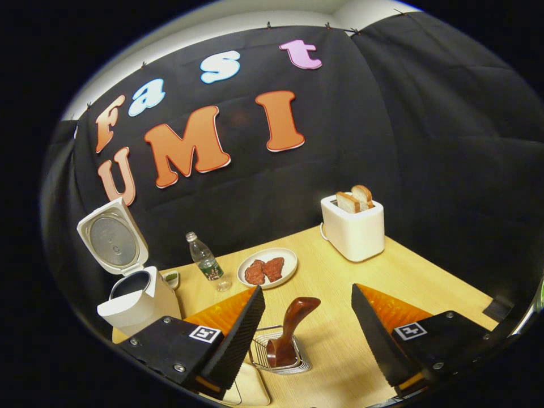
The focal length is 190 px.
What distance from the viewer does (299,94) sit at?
0.64 meters

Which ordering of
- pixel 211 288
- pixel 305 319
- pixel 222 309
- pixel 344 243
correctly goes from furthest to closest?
pixel 211 288 > pixel 344 243 > pixel 305 319 > pixel 222 309

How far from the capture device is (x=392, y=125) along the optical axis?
64.8 cm

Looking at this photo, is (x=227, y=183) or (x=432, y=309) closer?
(x=432, y=309)

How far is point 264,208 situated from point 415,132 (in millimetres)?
749

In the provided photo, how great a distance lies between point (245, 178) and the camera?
2.344 ft

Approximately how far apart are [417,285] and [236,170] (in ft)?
2.34

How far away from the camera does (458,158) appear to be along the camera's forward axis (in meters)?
0.37

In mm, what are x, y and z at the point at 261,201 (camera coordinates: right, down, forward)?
(-43, -12, 743)

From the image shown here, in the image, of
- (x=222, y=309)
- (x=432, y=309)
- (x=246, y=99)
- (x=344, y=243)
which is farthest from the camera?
(x=246, y=99)

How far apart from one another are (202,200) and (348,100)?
80.8cm

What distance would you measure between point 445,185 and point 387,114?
0.48 metres

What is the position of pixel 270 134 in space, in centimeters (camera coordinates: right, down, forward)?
(-1.5, -31.1, 67.4)

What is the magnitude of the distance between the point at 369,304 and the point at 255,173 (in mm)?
668

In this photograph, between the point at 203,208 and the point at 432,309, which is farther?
the point at 203,208

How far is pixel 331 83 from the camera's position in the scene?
621 millimetres

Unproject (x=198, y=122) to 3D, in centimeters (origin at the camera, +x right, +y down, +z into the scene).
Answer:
(-32.0, -37.3, 63.5)

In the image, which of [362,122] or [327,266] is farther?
[362,122]

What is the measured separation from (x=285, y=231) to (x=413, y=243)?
64.2 centimetres

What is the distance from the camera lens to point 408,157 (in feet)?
2.02

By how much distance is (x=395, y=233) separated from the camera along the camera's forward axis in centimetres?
79.4

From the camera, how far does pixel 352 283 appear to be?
13.69 inches

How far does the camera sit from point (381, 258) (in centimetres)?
38.4
